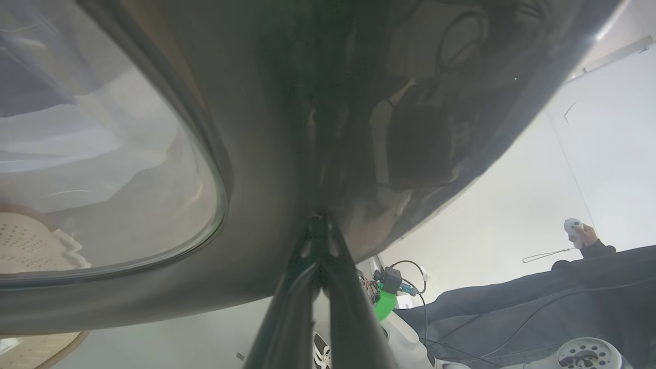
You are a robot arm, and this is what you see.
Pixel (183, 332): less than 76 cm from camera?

Yes.

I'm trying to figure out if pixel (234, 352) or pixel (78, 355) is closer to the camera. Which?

pixel (78, 355)

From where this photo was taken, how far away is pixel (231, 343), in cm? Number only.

57.2

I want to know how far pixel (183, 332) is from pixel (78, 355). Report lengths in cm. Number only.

17.6

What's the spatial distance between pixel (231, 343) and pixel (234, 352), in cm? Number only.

2.1

